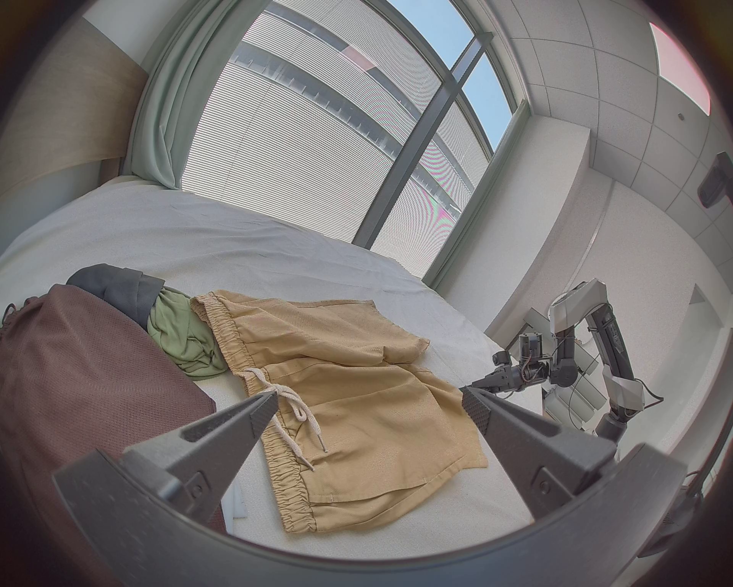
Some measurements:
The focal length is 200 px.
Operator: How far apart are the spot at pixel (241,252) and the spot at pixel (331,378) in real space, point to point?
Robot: 0.425 m
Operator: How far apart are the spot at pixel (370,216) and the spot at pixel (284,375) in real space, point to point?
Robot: 1.472 m
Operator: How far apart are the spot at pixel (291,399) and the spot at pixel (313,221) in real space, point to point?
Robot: 1.295 m
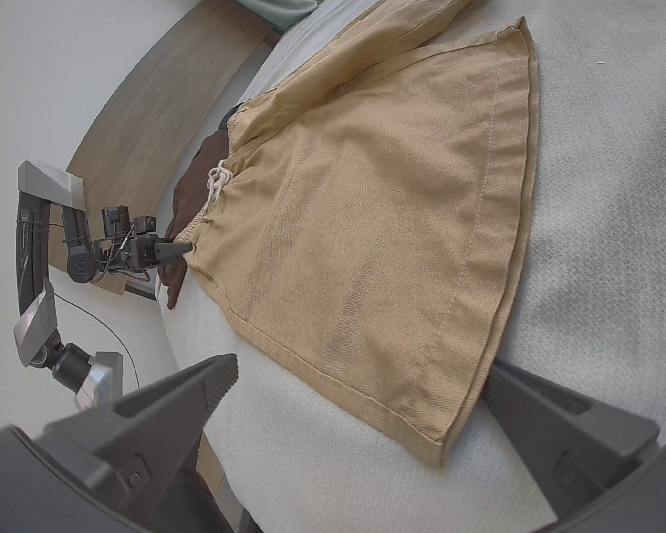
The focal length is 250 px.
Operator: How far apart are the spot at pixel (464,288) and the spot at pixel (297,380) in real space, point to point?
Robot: 0.111 m
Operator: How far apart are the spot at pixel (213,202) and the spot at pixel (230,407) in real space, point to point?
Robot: 0.301 m
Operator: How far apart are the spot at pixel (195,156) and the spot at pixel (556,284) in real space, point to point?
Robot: 0.748 m
